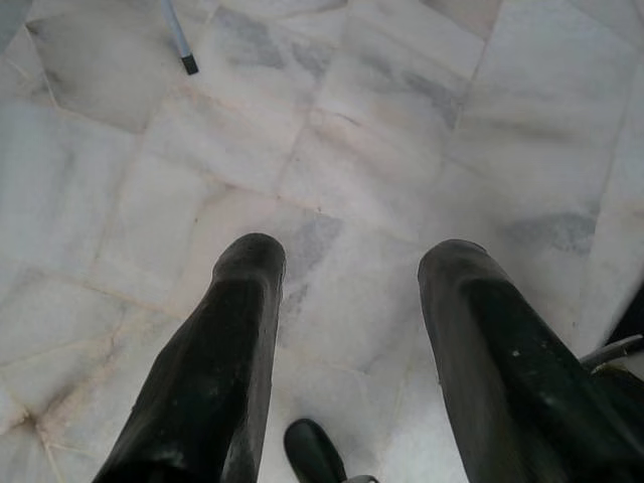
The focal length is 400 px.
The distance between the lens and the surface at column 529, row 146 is 81.9 centimetres.
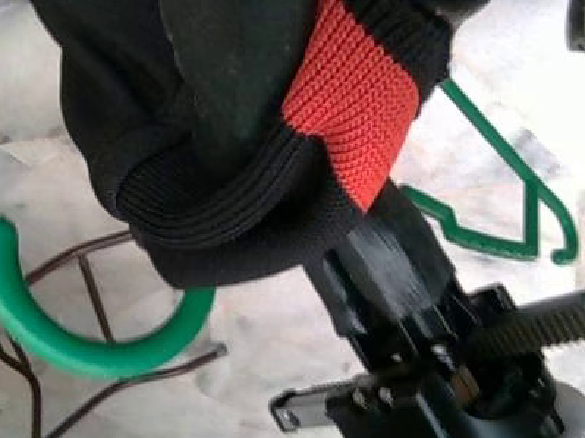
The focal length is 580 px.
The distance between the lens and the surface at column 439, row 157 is 100.8 centimetres.
